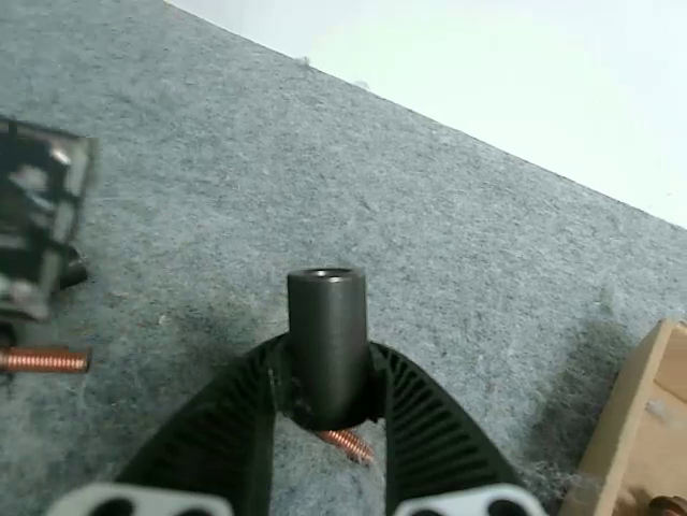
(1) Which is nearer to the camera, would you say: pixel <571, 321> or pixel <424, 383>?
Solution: Pixel <424, 383>.
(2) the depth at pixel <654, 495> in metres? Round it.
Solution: ~0.22 m.
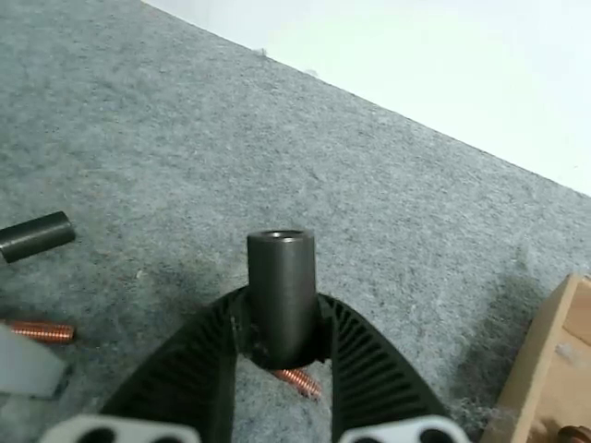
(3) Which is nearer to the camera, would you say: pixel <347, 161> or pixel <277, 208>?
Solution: Pixel <277, 208>.
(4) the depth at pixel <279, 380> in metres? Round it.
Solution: ~0.20 m.
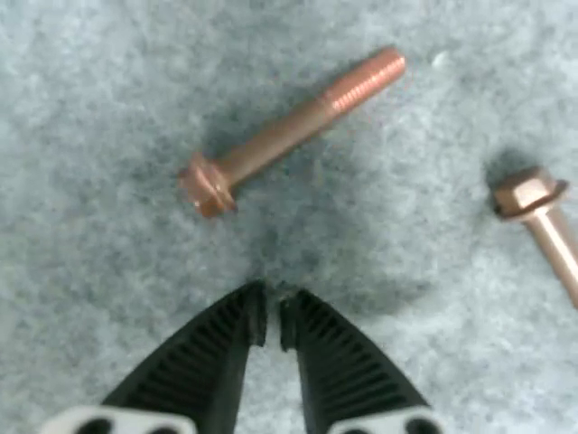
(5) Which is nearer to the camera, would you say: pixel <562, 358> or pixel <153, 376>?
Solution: Pixel <153, 376>.
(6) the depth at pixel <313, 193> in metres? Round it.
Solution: ~0.12 m.
